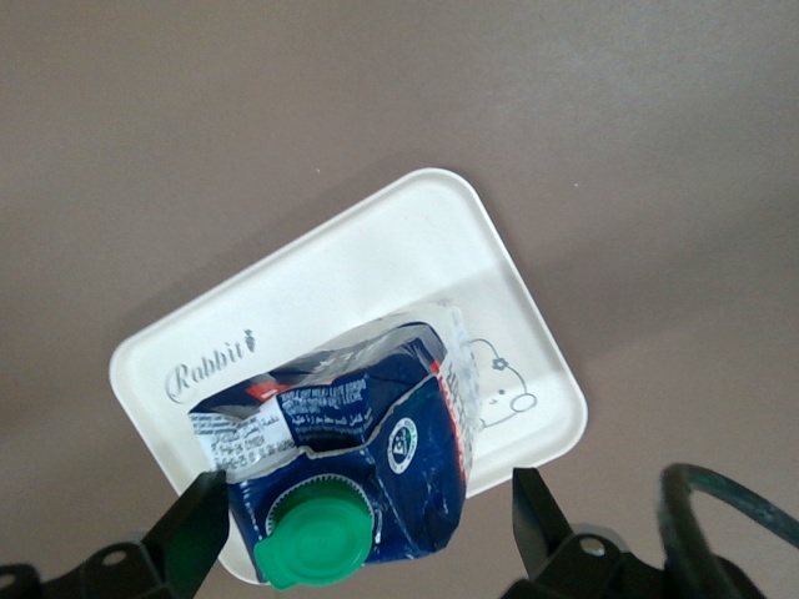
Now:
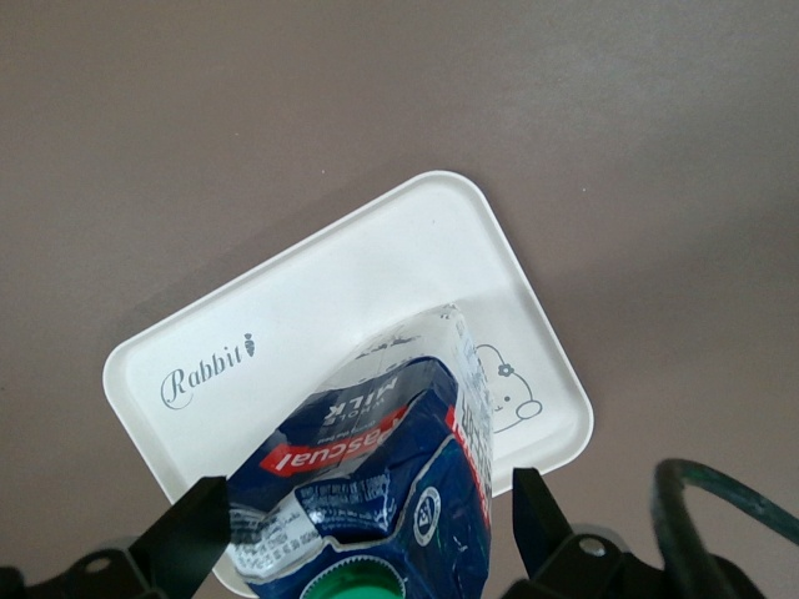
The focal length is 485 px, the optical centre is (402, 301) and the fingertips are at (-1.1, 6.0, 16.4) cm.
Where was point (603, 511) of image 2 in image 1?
[599, 504]
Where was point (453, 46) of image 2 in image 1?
[444, 44]
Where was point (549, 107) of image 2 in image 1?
[541, 103]
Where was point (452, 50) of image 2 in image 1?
[443, 48]
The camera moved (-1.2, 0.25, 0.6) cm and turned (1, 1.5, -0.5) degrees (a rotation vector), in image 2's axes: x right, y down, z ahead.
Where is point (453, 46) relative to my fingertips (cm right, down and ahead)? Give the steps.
Same point in image 1: (444, 44)
Lens distortion: small
With the camera's turn undone = (444, 44) rotated by (-1, -1.5, 0.5) degrees = (433, 56)
Parallax in x = 433 − 453 = -20 px
Pixels from centre = 433 − 402 = 31 px
Depth = (focal length × move right − pixels from centre × move ahead) / parallax = (485 × (-1.2) − 31 × 0.6) / (-20) = (-582 − 18.6) / (-20) = -600.6 / (-20) = 30.0 cm
Right of the camera ≈ 3.2 cm
Down from the camera ≈ -15.9 cm
Offset = (right, down, depth) − fingertips = (3.2, -15.9, 30.0) − (-1.1, 6.0, 16.4) = (4.3, -21.9, 13.6) cm
If I closed now, would that point be between the fingertips? no
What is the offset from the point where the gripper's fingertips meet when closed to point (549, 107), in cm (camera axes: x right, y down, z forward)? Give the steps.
Same point in image 1: (541, 103)
Lens distortion: small
With the camera's turn undone = (541, 103) rotated by (-1, -1.5, 0.5) degrees = (528, 115)
Parallax in x = 528 − 549 = -21 px
Pixels from centre = 528 − 402 = 126 px
Depth = (focal length × move right − pixels from centre × move ahead) / parallax = (485 × (-1.2) − 126 × 0.6) / (-21) = (-582 − 75.6) / (-21) = -657.6 / (-21) = 31.3 cm
Right of the camera = (x − centre x) × depth / focal length = (549 − 402) × 31.3 / 485 = 9.5 cm
Down from the camera = (y − centre y) × depth / focal length = (107 − 301) × 31.3 / 485 = -12.5 cm
Offset = (right, down, depth) − fingertips = (9.5, -12.5, 31.3) − (-1.1, 6.0, 16.4) = (10.6, -18.5, 14.9) cm
If I closed now, would that point be between the fingertips? no
